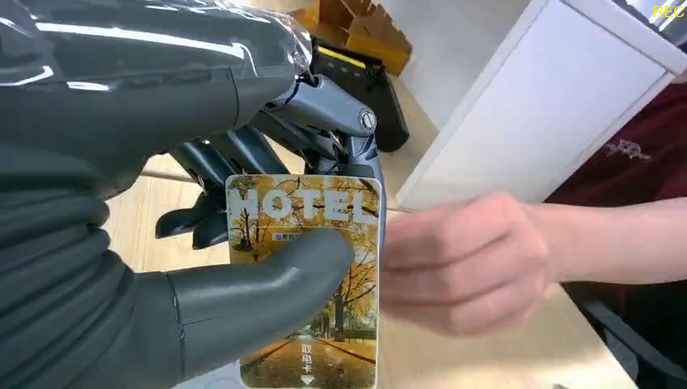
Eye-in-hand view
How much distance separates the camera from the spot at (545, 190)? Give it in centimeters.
43.0 cm

